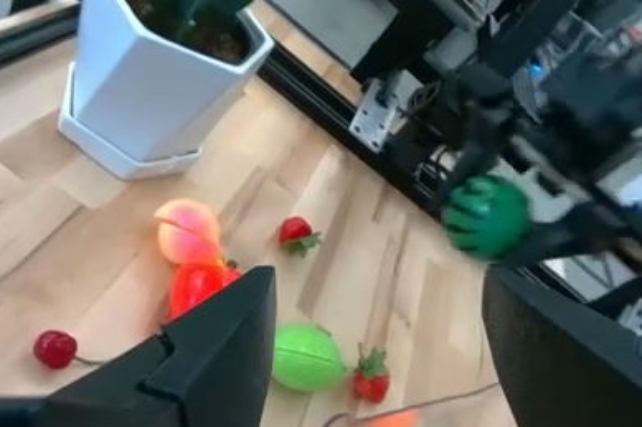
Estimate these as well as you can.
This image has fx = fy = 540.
(1) If the strawberry at column 370, row 375 were shoved sideways into the small red cherry at column 55, row 348, which side of the strawberry at column 370, row 375 would take the hit, right or left, as the camera sees it?
Solution: left
(2) If the strawberry at column 370, row 375 were nudged slightly to the left from the camera's view, would the strawberry at column 370, row 375 and the small red cherry at column 55, row 348 end up further apart or closer together?
Solution: closer together
